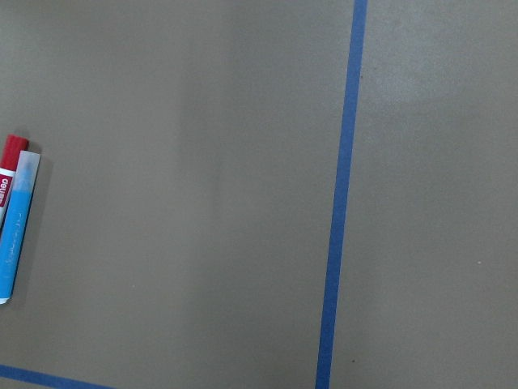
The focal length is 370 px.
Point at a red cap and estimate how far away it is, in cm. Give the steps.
Pixel: (14, 143)
Edges: (8, 169), (18, 136)
Apparent size = √((18 - 8)² + (169 - 136)²) = 34 px
Actual size ≈ 3.1 cm
Distance from the camera = focal length · actual size / apparent size = 370 · 3.1 / 34 = 33.7 cm
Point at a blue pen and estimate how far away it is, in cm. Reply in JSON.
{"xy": [13, 231], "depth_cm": 32.1}
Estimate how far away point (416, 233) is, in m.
0.278
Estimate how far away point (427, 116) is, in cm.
28.5
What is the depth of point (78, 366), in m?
0.311
